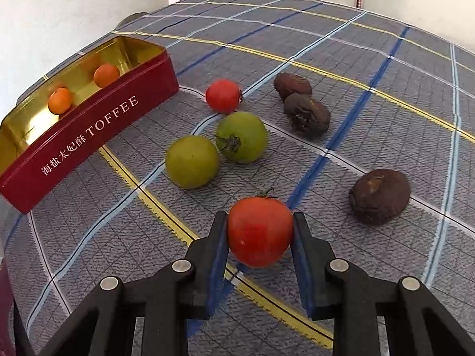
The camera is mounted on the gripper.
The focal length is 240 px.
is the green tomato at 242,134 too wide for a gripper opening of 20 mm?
Yes

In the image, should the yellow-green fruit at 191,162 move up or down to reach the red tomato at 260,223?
down

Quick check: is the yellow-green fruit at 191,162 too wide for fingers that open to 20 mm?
Yes

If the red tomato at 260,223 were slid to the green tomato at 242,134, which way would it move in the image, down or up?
up

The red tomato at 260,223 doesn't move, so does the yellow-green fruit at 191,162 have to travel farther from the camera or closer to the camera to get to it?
closer

